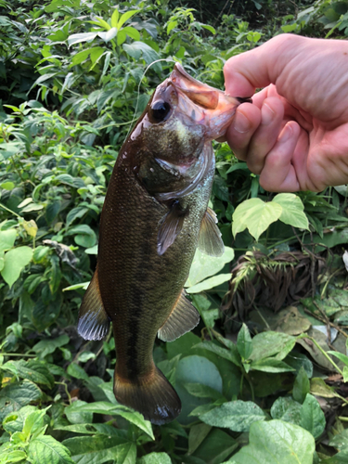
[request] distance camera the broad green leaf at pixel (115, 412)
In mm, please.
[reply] The broad green leaf at pixel (115, 412) appears at a camera distance of 353 mm.
